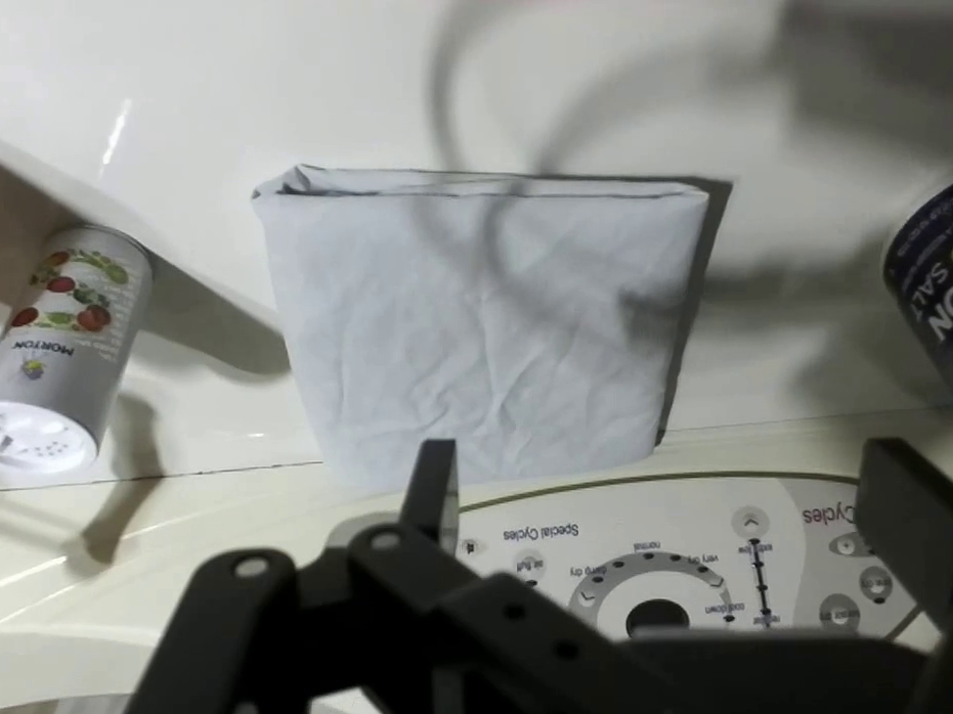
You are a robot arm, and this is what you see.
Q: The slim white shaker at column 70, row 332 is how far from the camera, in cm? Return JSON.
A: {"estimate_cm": 25.6}
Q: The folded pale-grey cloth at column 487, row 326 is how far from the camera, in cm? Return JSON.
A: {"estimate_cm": 31.6}
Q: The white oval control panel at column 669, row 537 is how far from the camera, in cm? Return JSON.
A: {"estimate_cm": 41.4}
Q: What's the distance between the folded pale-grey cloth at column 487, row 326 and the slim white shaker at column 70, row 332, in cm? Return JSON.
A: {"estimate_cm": 15.2}
